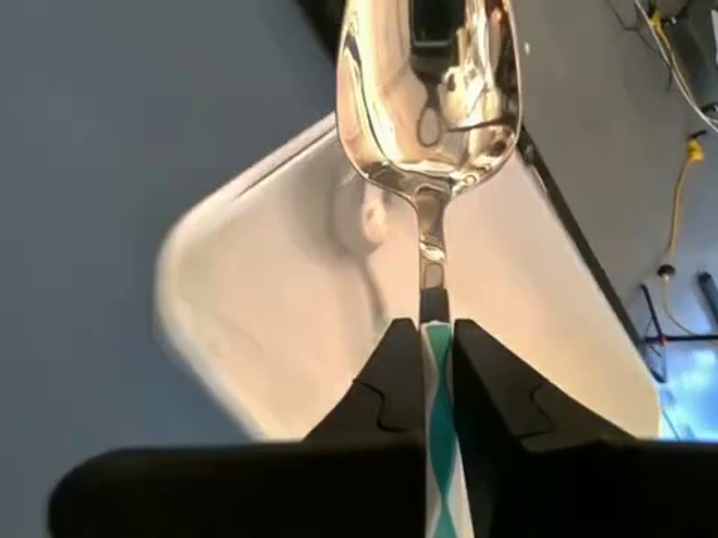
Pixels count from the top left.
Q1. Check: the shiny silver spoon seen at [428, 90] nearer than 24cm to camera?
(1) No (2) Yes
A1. 2

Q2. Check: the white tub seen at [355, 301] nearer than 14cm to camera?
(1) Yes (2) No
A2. 2

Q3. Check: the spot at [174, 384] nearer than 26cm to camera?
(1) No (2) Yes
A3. 2

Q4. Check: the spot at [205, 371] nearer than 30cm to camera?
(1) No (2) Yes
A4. 2

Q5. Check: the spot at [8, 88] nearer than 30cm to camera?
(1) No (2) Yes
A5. 2

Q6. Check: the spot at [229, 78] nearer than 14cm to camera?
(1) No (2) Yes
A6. 1

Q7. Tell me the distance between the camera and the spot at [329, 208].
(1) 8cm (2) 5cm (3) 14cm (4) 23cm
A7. 4

